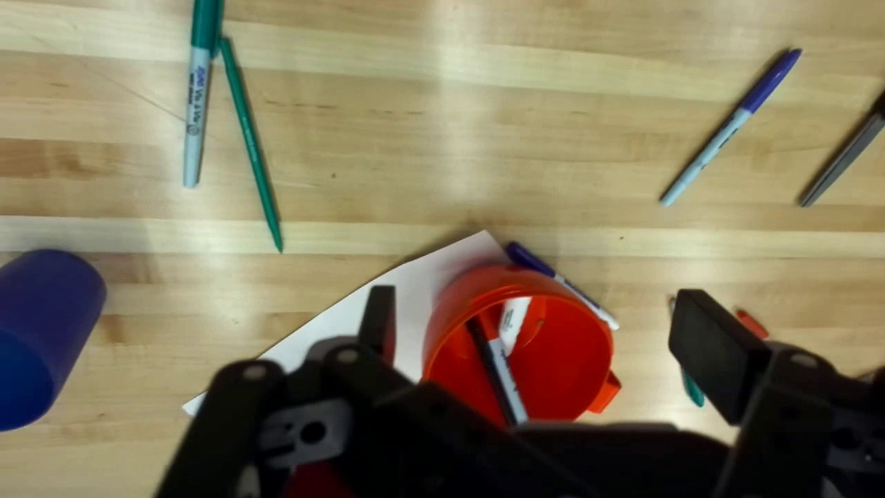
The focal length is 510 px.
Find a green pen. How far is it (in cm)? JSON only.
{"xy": [244, 115], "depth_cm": 32.2}
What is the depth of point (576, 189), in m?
0.393
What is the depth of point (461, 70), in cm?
34.0
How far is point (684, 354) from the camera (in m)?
0.154
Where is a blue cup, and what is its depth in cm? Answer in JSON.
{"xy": [53, 291], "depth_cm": 30.9}
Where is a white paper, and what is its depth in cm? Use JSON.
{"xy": [422, 275], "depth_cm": 39.7}
